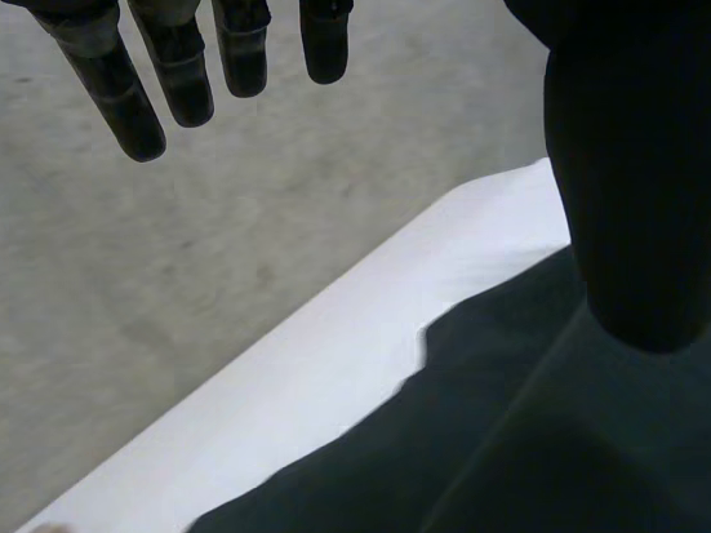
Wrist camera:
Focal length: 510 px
Taking point (332, 343) as the reference, how far behind it is point (439, 107) in depth? [inches]
15.4 in.

Tell me the distance between point (439, 107) and point (332, 343). [inches]
22.9 in.

Does the gap between the lens and point (329, 369) exceed 50 in? Write 1 for yes and 0 for no.
0

Find the distance between point (256, 338) and the camera. [inches]
28.4 in.

Please determine how far apart point (329, 369) and point (524, 97) are. [inches]
34.2 in.

What's the z-distance of point (533, 115) from the camera? [inches]
44.6 in.

